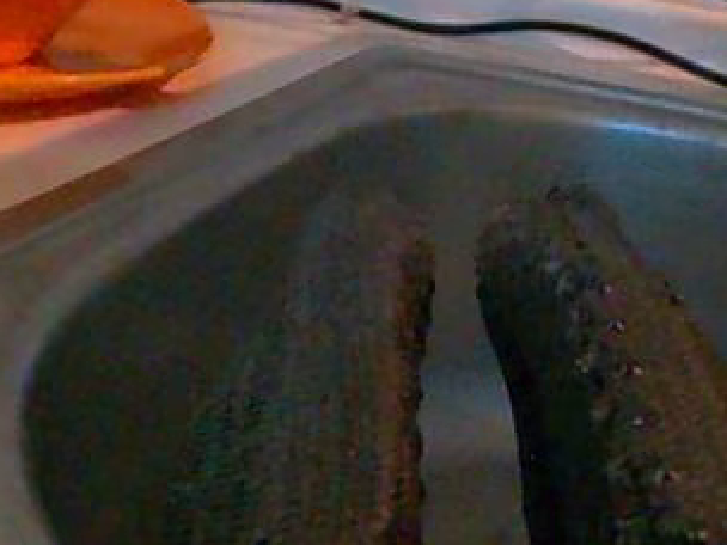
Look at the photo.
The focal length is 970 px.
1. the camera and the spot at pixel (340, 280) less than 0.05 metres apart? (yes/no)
no
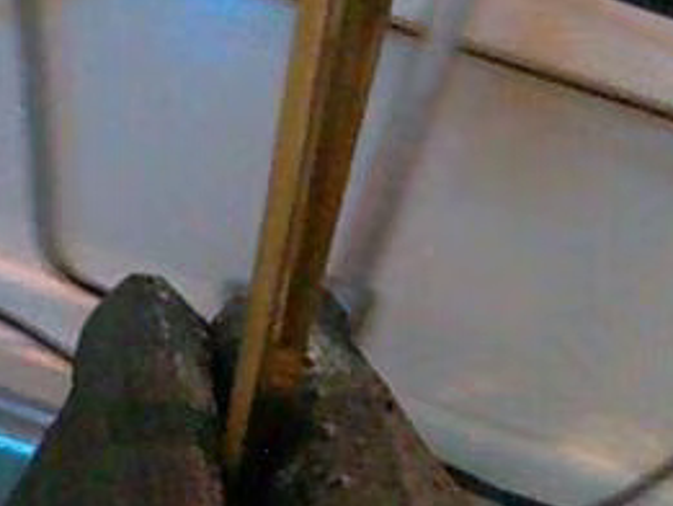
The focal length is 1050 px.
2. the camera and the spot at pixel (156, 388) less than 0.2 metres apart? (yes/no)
yes
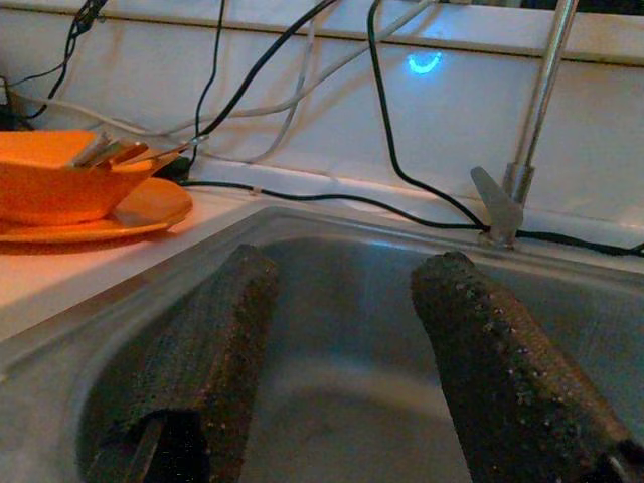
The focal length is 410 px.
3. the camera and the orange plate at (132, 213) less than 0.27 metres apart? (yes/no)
no
